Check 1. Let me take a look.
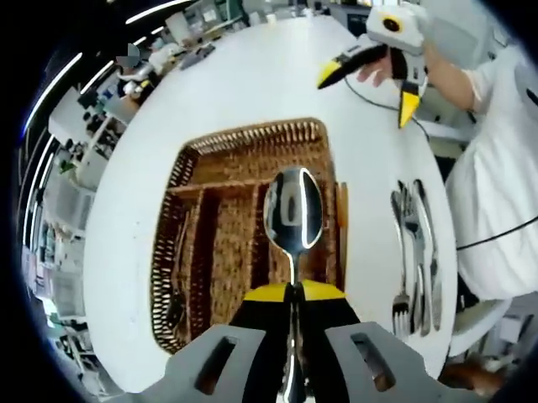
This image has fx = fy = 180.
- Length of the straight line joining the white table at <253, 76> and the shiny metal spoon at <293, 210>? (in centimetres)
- Measured in 3D, the distance from the white table at <253, 76> to the shiny metal spoon at <293, 210> is 45.6 cm.
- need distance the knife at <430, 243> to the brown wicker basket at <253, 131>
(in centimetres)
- distance from the knife at <430, 243> to the brown wicker basket at <253, 131> is roughly 30.0 cm
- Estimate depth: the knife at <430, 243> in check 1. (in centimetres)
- The knife at <430, 243> in check 1 is at a depth of 17.7 cm.
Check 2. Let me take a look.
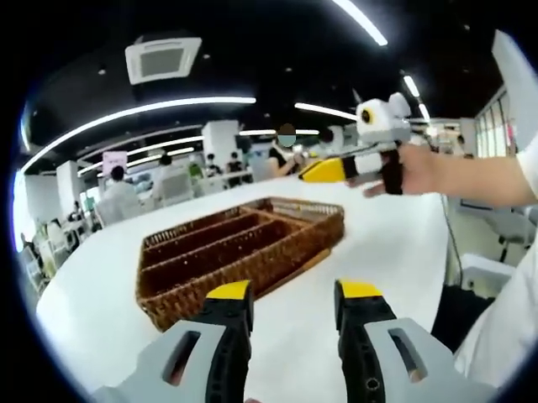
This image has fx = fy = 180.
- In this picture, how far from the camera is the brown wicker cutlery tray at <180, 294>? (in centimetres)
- In camera coordinates, the brown wicker cutlery tray at <180, 294> has a depth of 13.7 cm.
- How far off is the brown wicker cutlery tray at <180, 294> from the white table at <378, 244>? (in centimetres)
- A straight line from the white table at <378, 244> to the brown wicker cutlery tray at <180, 294> would be 29.0 cm long.
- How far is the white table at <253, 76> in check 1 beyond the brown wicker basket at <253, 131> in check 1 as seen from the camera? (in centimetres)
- Subtracting the depth of the brown wicker basket at <253, 131> in check 1 from that of the white table at <253, 76> in check 1 gives 13.6 cm.
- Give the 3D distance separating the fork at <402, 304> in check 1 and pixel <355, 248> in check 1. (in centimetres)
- Measured point to point, the fork at <402, 304> in check 1 and pixel <355, 248> in check 1 are 9.9 cm apart.
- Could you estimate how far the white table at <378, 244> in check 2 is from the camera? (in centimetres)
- The camera is separated from the white table at <378, 244> in check 2 by 26.6 cm.
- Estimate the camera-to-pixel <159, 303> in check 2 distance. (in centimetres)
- Pixel <159, 303> in check 2 has a depth from the camera of 12.0 cm.
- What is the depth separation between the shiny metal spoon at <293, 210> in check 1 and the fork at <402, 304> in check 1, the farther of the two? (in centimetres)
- The difference in camera distance, the fork at <402, 304> in check 1 minus the shiny metal spoon at <293, 210> in check 1, is 4.4 cm.
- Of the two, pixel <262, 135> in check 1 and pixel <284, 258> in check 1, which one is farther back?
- When pixel <262, 135> in check 1 and pixel <284, 258> in check 1 are compared by camera distance, the farther is pixel <262, 135> in check 1.
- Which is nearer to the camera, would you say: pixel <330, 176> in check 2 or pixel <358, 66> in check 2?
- Between pixel <330, 176> in check 2 and pixel <358, 66> in check 2, the one that comes first in depth is pixel <330, 176> in check 2.
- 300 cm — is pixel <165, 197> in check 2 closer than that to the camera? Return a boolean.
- true
